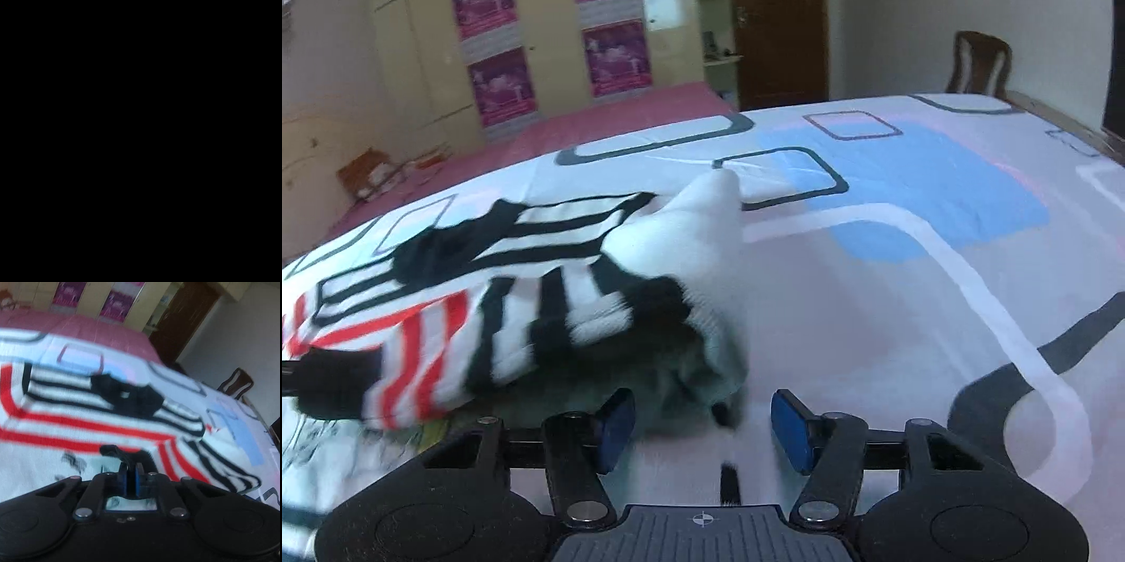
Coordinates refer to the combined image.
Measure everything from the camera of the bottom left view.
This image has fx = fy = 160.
<question>So which is further, point (5, 402) or the patterned bedsheet at (243, 433)?
A. point (5, 402)
B. the patterned bedsheet at (243, 433)</question>
<answer>B</answer>
<question>Please report the distance between the lens and point (100, 382).
A. 17.4 centimeters
B. 6.6 centimeters
C. 28.4 centimeters
D. 10.7 centimeters</question>
<answer>C</answer>
<question>Using depth, how far is point (5, 402) from the patterned bedsheet at (243, 433)?
A. 68.6 centimeters
B. 123.9 centimeters</question>
<answer>A</answer>
<question>Work out how far point (3, 388) is from the camera's viewpoint.
A. 32.9 centimeters
B. 8.6 centimeters
C. 4.4 centimeters
D. 16.8 centimeters</question>
<answer>D</answer>
<question>Compute the depth of point (149, 323) in camera coordinates.
A. 89.3 centimeters
B. 148.5 centimeters
C. 53.7 centimeters
D. 247.0 centimeters</question>
<answer>D</answer>
